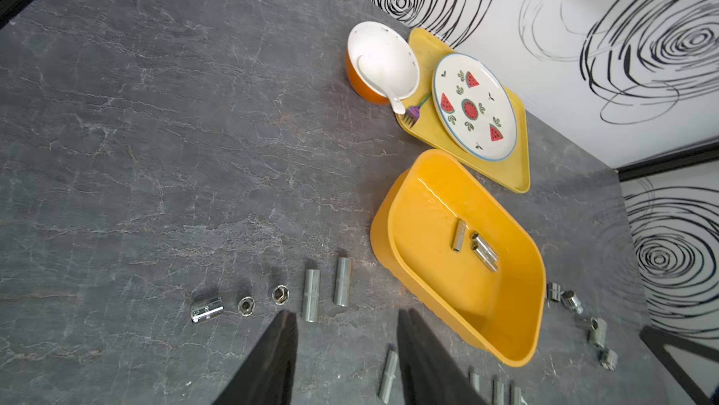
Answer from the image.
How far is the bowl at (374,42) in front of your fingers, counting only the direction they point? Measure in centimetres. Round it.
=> 38 centimetres
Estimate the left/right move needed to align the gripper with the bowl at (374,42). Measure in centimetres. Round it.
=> Right: 4 centimetres
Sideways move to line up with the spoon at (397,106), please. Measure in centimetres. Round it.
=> Right: 6 centimetres
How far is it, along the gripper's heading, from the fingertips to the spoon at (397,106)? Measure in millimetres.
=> 266 millimetres
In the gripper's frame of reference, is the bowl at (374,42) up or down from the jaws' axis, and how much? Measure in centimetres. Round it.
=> Up: 7 centimetres
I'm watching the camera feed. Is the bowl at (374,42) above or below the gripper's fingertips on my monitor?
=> Above
